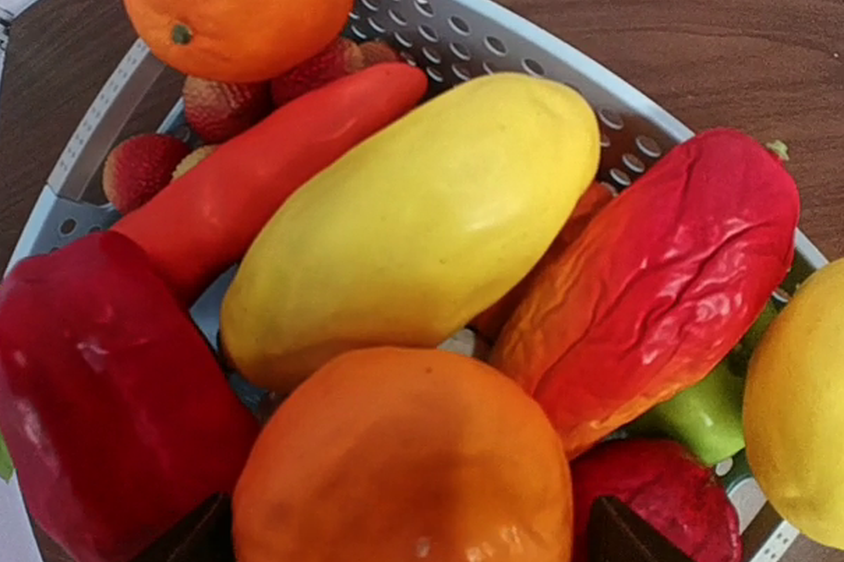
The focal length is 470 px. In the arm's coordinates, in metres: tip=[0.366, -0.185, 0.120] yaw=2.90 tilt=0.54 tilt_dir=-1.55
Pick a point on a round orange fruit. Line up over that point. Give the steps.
Round orange fruit: at (401, 484)
Where the gripper would land: (414, 524)
Gap right in the image ≈ 0.001 m
Gap up in the image ≈ 0.018 m
Image right, in the arm's axes = (cos(yaw), sin(yaw)) = (cos(2.90), sin(2.90)) = (-0.971, 0.239)
Image up, in the arm's axes = (-sin(yaw), cos(yaw)) = (-0.239, -0.971)
Move = gap right × image right + gap up × image up = 0.001 × (-0.971, 0.239) + 0.018 × (-0.239, -0.971) = (-0.005, -0.017) m
New position = tip + move = (0.366, -0.185) + (-0.005, -0.017) = (0.361, -0.202) m
Distance to move = √((-0.005)² + (-0.017)²) = 0.018 m
Already lined up (within 0.02 m)? 0.018 < 0.02, so yes
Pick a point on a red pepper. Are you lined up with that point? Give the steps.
Red pepper: at (96, 393)
Where the gripper would land: (414, 524)
Gap right in the image ≈ -0.064 m
Gap up in the image ≈ 0.029 m
Image right, in the arm's axes = (cos(yaw), sin(yaw)) = (cos(2.90), sin(2.90)) = (-0.971, 0.239)
Image up, in the arm's axes = (-sin(yaw), cos(yaw)) = (-0.239, -0.971)
Move = gap right × image right + gap up × image up = -0.064 × (-0.971, 0.239) + 0.029 × (-0.239, -0.971) = (0.055, -0.043) m
New position = tip + move = (0.366, -0.185) + (0.055, -0.043) = (0.421, -0.228) m
Distance to move = √(0.055² + (-0.043)²) = 0.070 m
Lined up (within 0.02 m)? 0.070 ≥ 0.02, so no
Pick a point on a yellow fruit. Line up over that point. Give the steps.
Yellow fruit: at (412, 219)
Where the gripper would land: (414, 524)
Gap right in the image ≈ -0.001 m
Gap up in the image ≈ 0.066 m
Image right, in the arm's axes = (cos(yaw), sin(yaw)) = (cos(2.90), sin(2.90)) = (-0.971, 0.239)
Image up, in the arm's axes = (-sin(yaw), cos(yaw)) = (-0.239, -0.971)
Move = gap right × image right + gap up × image up = -0.001 × (-0.971, 0.239) + 0.066 × (-0.239, -0.971) = (-0.015, -0.064) m
New position = tip + move = (0.366, -0.185) + (-0.015, -0.064) = (0.351, -0.249) m
Distance to move = √((-0.015)² + (-0.064)²) = 0.066 m
Already lined up (within 0.02 m)? 0.066 ≥ 0.02, so no
